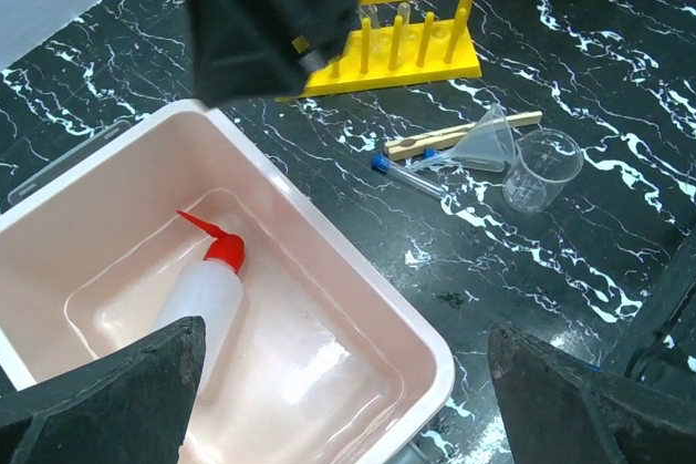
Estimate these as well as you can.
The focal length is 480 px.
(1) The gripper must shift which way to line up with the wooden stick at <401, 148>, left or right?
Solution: Right
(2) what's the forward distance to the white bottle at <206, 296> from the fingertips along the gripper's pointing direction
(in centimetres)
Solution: 16.4 centimetres
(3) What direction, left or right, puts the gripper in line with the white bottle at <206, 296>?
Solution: Left
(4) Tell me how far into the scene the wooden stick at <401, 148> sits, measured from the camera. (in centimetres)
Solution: 50.1 centimetres
